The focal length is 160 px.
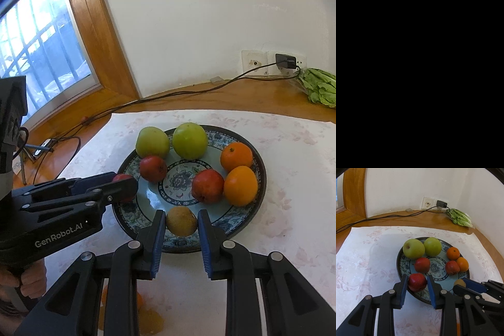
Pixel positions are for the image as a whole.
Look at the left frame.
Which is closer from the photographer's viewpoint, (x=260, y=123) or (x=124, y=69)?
(x=260, y=123)

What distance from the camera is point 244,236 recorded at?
4.87 inches

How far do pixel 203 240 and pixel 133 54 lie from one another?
47.2 centimetres

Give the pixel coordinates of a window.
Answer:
(35,59)

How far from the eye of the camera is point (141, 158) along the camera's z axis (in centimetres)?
22.2

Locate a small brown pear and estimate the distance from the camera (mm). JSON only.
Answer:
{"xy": [181, 220], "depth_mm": 111}

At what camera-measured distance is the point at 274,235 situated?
11.3 centimetres

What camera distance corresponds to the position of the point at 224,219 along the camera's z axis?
13.4cm

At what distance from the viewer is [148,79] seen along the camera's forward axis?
1.388 ft

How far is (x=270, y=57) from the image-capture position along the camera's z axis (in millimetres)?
329

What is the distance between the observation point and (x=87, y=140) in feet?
1.231

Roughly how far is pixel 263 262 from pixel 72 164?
0.355m

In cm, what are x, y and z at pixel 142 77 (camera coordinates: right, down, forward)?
(-8.2, -27.0, 41.5)

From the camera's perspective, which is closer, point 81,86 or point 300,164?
point 300,164

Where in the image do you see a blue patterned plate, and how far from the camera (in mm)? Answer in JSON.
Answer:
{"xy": [258, 166], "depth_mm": 149}

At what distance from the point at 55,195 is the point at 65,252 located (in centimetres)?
9.0

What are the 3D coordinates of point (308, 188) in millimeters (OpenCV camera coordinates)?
(157, 22, 126)

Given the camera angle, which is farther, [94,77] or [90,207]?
[94,77]

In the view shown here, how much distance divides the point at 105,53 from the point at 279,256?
520 mm

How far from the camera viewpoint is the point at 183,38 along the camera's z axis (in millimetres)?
332
